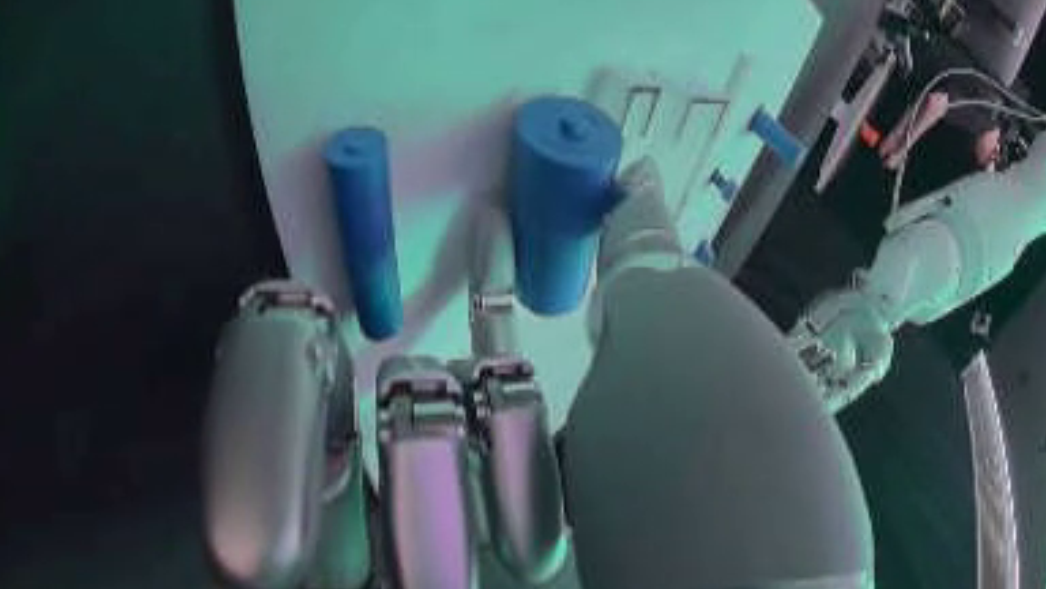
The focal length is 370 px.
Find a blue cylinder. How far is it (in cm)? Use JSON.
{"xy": [358, 159], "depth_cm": 6.8}
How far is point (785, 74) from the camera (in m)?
0.25
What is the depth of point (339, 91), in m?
0.07
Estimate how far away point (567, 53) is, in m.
0.11
